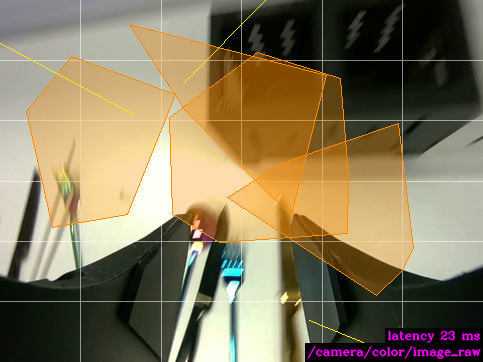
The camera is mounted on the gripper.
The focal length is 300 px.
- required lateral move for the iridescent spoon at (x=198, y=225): left
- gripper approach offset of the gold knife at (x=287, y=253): 2.7 inches
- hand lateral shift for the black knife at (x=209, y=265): left: 1.3 inches
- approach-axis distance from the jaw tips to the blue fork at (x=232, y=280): 1.9 inches
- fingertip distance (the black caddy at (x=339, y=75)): 5.3 inches
